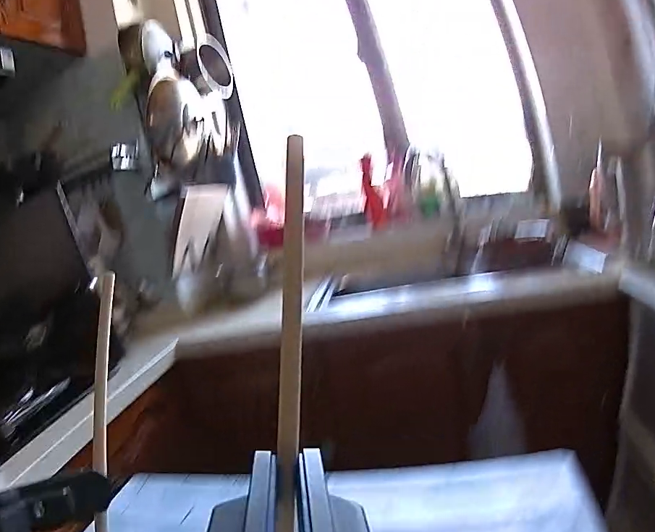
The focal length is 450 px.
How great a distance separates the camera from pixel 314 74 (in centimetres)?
156.7

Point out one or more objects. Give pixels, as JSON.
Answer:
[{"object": "matching chopstick", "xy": [289, 356]}]

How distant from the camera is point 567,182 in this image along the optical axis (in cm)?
134.3

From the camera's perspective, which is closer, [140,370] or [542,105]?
[140,370]

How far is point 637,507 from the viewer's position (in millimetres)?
746

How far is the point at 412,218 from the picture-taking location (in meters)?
1.476

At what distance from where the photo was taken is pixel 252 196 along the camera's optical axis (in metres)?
1.609

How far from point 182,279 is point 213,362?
30.3 cm

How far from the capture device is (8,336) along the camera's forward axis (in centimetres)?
69.4

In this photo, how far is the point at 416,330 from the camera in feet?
3.063

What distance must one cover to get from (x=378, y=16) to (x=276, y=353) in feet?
4.280

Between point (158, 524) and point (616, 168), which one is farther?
point (616, 168)

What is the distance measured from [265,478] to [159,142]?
3.823 ft

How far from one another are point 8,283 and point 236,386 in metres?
0.664

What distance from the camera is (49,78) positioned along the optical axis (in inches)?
42.55

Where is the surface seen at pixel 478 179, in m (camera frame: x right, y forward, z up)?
(0.534, 1.505, 0.322)

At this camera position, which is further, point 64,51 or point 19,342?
point 64,51

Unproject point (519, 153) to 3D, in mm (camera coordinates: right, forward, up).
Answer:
(691, 1473, 427)
